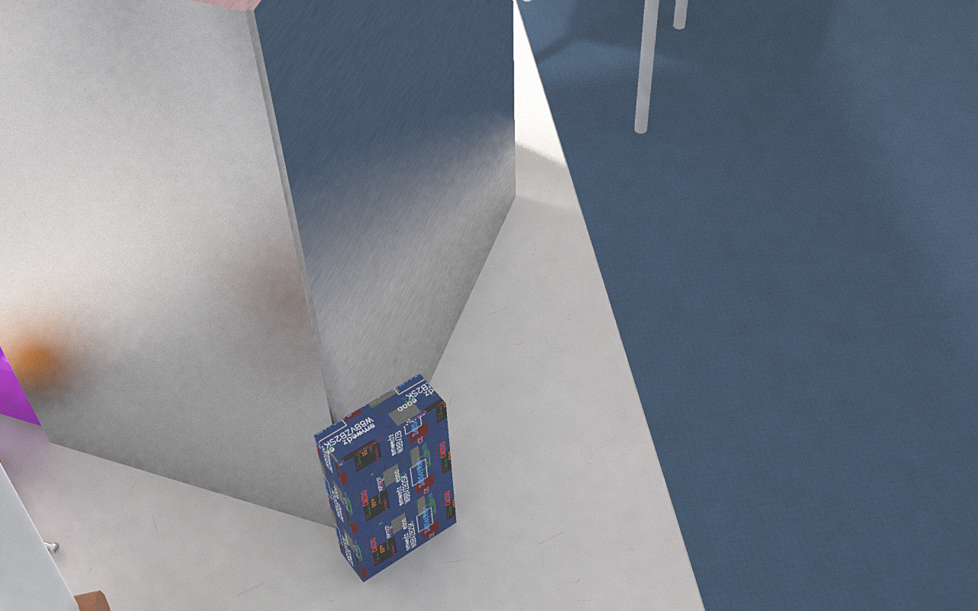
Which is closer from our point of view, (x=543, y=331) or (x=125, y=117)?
(x=125, y=117)

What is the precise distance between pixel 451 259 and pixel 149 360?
1.033 feet

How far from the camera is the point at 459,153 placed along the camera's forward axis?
3.794ft

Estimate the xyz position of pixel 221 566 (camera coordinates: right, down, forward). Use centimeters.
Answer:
(-23.5, 22.9, 112.7)

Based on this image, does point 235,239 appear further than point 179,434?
No

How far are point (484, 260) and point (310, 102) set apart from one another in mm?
550

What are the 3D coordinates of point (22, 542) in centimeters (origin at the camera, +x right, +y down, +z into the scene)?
(-30.6, 15.6, 84.3)

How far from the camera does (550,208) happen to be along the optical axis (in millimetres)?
1394

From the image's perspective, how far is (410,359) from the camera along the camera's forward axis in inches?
45.88

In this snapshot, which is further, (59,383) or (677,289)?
(677,289)

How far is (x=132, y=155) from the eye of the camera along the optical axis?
83.5 cm

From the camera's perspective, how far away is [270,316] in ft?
3.030

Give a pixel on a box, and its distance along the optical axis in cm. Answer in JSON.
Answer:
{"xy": [389, 476], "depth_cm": 102.4}

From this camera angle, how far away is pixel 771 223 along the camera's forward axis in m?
2.653

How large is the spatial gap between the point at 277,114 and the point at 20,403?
1.875 ft

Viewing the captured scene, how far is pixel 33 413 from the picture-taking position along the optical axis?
1.205 metres

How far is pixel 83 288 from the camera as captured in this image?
3.220 feet

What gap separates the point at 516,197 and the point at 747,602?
3.319 feet
